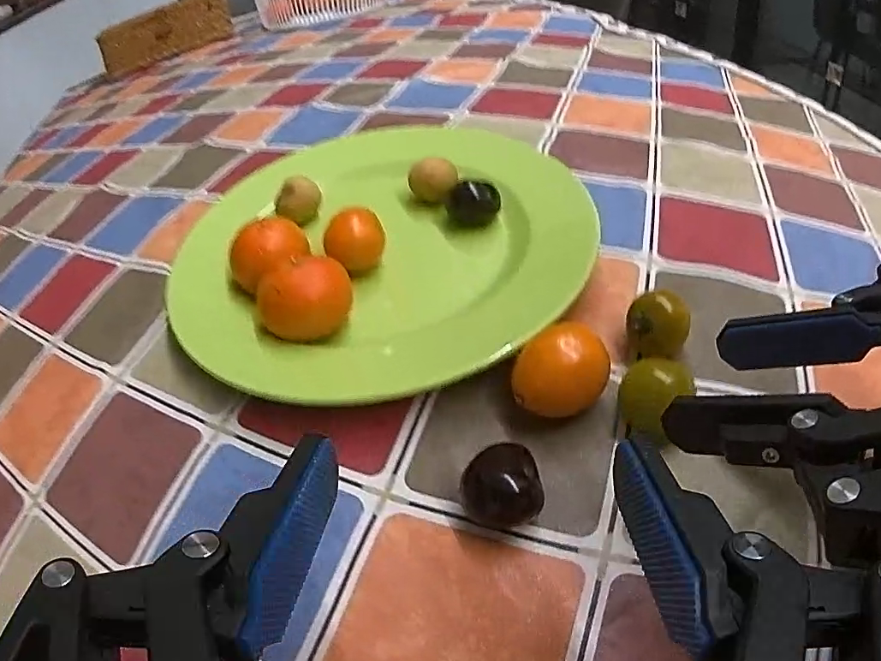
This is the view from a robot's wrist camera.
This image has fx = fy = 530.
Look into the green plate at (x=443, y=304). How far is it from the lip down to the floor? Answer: 1.6 cm.
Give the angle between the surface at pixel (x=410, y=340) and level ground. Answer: 22°.
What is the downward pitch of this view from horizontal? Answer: 45°.
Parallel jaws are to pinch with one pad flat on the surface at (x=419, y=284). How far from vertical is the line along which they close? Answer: 1°.
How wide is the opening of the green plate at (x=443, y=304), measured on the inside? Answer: 19.7 cm.
